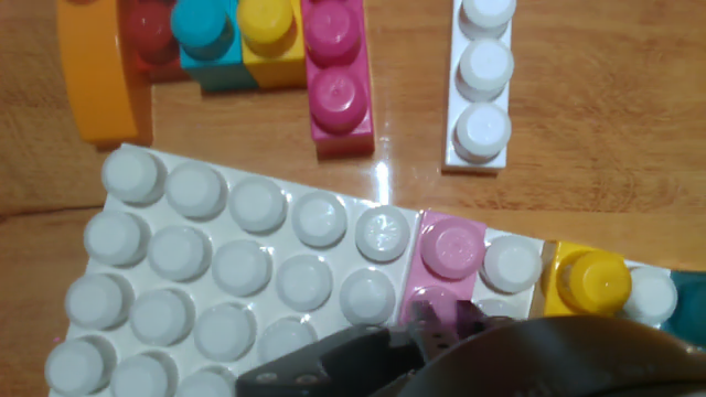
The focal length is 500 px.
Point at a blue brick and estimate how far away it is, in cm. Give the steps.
Location: (204, 27)
Opposite edges: (181, 53), (239, 39)
Span in the image = √((239 - 181)² + (53 - 39)²) = 60 px
Real span ≈ 2.9 cm
Distance from the camera = focal length · real span / span in the image = 500 · 2.9 / 60 = 24.2 cm
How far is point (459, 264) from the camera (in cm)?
21.2
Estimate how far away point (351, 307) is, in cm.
22.5
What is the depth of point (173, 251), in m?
0.240
